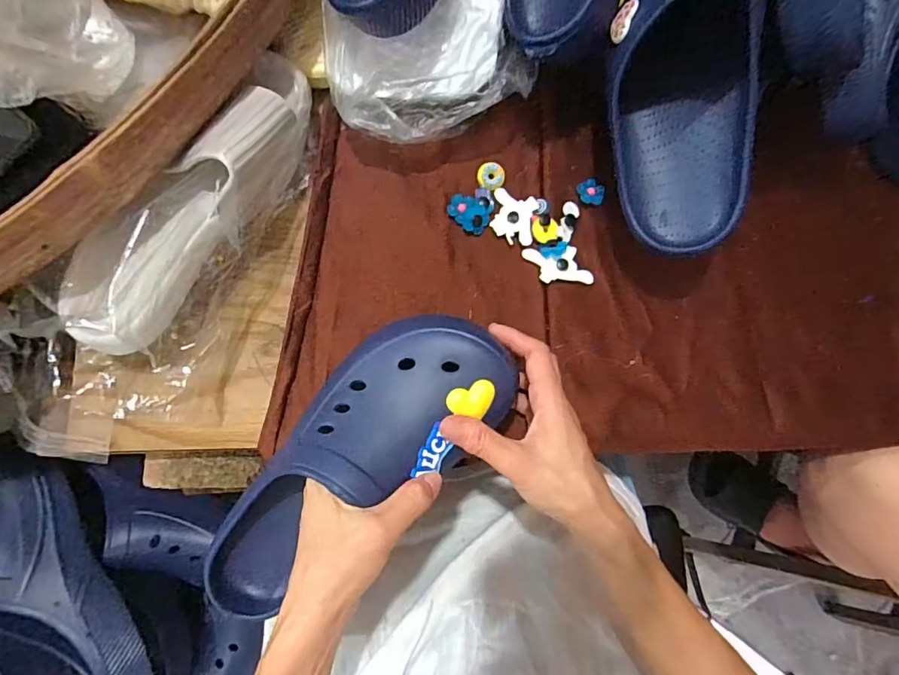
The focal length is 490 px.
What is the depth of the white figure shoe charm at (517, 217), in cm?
42.7
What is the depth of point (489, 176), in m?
0.433
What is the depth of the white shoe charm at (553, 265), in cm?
42.7
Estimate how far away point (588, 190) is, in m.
0.439
